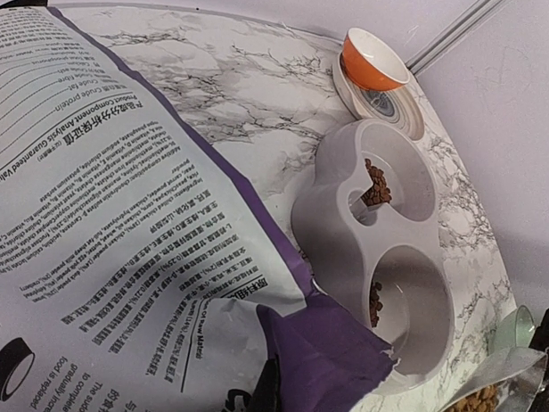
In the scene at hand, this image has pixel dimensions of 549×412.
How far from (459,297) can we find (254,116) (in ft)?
1.20

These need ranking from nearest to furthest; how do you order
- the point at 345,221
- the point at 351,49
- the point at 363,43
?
1. the point at 345,221
2. the point at 351,49
3. the point at 363,43

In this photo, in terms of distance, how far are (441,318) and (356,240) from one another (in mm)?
141

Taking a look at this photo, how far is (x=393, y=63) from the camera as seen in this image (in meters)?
0.42

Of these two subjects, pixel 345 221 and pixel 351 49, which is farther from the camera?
pixel 351 49

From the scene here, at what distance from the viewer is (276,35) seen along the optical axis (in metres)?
0.40

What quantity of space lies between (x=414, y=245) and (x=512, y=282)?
46.0 cm

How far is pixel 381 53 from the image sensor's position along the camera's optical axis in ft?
1.38

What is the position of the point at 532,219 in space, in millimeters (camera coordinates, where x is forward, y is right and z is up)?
(460, 530, -24)

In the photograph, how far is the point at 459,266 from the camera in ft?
1.27

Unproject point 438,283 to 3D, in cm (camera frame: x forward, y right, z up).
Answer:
(27.3, 17.0, -7.9)

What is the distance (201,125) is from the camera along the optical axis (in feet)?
0.90

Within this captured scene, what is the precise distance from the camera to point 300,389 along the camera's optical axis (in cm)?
7.0

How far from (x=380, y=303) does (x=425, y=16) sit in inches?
23.26

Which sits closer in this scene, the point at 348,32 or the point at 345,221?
the point at 345,221

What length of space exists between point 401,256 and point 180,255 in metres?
0.23

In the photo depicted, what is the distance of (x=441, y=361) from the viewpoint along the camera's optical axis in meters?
0.23

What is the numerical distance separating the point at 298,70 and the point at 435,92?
44.3cm

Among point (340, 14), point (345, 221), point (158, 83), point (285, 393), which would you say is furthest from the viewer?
point (340, 14)

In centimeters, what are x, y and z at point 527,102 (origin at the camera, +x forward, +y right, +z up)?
(44.9, 52.6, 22.3)

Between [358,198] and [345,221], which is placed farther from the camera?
[358,198]

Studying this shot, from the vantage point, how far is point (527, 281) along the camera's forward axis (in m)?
0.47

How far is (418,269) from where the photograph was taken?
0.920ft
